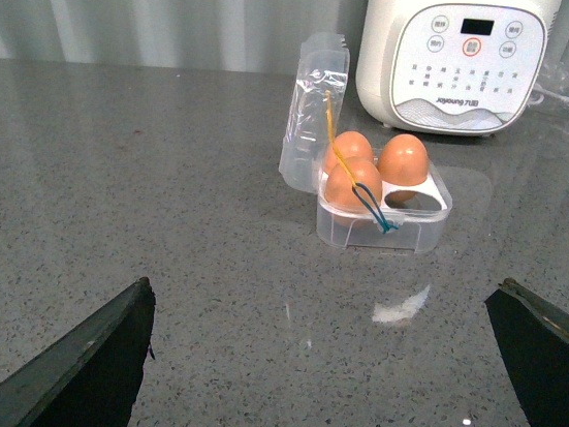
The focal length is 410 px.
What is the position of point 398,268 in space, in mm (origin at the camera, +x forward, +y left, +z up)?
(300, -83, -40)

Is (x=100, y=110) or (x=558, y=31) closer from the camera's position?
(x=100, y=110)

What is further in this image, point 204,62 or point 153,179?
point 204,62

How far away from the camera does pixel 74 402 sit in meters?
0.068

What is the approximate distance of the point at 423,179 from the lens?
0.339m

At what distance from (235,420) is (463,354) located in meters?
0.134

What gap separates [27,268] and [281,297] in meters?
0.177

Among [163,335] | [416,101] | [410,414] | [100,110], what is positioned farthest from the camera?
[100,110]

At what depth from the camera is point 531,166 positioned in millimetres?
456

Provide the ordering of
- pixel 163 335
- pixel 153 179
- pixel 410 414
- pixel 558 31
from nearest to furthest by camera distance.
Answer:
1. pixel 410 414
2. pixel 163 335
3. pixel 153 179
4. pixel 558 31

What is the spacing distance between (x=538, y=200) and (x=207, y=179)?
1.051 ft

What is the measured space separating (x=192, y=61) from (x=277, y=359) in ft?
2.070

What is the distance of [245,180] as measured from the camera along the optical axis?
15.67 inches

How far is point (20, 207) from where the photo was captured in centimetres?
34.4

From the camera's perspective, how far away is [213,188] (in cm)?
38.2

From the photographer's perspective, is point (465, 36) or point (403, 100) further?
point (403, 100)

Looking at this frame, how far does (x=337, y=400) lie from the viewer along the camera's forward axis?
0.212m

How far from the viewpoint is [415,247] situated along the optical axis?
1.029ft

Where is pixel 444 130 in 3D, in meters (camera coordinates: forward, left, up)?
(0.474, -0.185, 0.096)

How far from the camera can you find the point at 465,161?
459 millimetres

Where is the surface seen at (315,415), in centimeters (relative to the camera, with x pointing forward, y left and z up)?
(20.5, -1.5, -10.0)

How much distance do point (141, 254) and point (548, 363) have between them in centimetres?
26.8

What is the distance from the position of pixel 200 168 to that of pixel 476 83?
1.013ft
